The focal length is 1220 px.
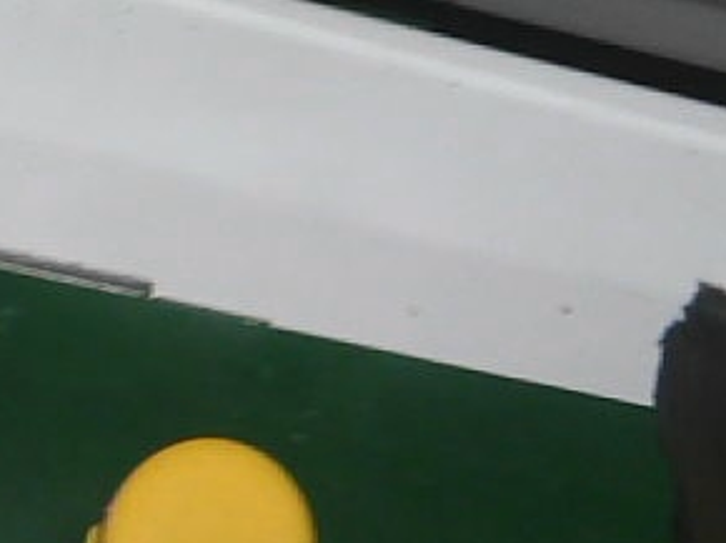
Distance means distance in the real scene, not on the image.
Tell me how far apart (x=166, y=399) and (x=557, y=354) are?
0.513ft

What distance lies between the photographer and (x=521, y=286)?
424 millimetres

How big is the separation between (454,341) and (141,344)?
129 mm

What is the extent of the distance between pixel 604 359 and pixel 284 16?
0.542 ft

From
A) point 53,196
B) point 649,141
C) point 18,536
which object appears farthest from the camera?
point 649,141

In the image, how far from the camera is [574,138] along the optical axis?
1.515 feet

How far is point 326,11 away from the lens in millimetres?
456

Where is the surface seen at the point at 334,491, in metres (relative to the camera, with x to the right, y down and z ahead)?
(-0.007, 0.053, 0.309)

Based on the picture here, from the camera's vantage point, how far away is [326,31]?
0.452 meters

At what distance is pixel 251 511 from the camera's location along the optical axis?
24.4 cm

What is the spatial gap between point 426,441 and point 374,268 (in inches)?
3.94

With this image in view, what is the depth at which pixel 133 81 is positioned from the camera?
41.7 cm

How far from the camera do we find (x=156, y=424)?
0.993 ft

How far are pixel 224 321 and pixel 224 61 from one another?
145 millimetres

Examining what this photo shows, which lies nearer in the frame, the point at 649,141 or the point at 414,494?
the point at 414,494

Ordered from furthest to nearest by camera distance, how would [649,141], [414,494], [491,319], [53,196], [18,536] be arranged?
[649,141] > [491,319] > [53,196] > [414,494] > [18,536]

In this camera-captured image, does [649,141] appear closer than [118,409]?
No

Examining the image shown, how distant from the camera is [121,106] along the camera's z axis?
0.411m

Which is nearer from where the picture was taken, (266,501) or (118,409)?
(266,501)

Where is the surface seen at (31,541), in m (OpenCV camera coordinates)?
(-0.075, 0.061, 0.284)

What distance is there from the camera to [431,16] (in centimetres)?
46.9

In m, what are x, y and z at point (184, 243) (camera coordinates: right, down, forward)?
(-0.057, -0.009, 0.393)

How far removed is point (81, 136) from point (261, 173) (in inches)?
2.44
